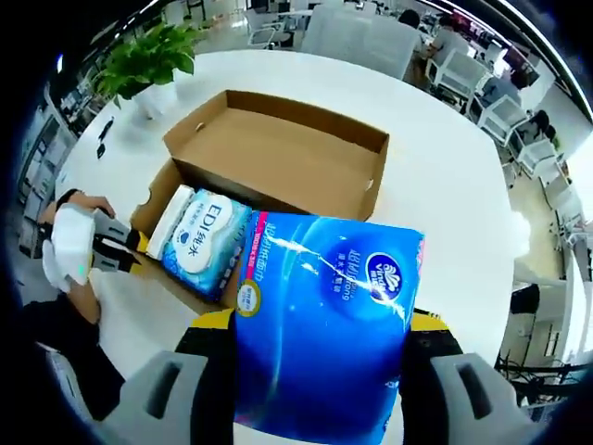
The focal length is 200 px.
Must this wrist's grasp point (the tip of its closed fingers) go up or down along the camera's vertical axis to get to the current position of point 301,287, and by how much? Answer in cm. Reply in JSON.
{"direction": "up", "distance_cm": 3.0}

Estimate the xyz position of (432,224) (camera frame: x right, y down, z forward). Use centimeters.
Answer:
(23.0, -0.3, 31.8)

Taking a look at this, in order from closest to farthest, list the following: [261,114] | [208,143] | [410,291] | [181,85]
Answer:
[410,291] < [208,143] < [261,114] < [181,85]

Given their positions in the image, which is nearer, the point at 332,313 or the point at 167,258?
the point at 332,313

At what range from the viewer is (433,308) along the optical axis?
0.263m

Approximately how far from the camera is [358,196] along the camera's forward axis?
0.766 ft

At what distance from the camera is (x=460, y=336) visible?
0.791 feet

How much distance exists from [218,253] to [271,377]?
18.5cm

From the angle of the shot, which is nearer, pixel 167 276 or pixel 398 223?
pixel 167 276

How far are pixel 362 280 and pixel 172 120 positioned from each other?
2.066ft

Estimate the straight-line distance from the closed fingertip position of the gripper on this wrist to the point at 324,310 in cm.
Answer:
5.8

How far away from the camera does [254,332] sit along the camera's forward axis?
7.6 centimetres

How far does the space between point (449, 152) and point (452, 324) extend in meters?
0.419

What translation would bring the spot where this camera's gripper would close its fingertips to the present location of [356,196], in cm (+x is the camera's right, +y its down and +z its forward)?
(4.5, -9.2, 10.5)

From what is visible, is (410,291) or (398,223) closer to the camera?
(410,291)

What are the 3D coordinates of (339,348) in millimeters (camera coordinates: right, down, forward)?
(12, 51, 71)

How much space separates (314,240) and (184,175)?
0.289 meters

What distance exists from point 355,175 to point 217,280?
227 mm

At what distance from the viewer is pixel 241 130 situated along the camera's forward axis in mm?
266

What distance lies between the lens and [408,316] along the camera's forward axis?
7.1 cm

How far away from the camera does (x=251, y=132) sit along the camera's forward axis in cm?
26.5

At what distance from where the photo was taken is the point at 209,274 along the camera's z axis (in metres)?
0.215

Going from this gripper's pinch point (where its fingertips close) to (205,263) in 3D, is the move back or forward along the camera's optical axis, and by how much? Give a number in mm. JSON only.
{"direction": "forward", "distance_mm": 83}

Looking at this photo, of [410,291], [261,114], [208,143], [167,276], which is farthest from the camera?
[261,114]

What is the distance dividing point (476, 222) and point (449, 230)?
107 mm

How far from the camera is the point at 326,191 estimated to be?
23.0 centimetres

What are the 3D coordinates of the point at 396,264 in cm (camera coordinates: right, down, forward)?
(3.6, 1.6, 7.5)
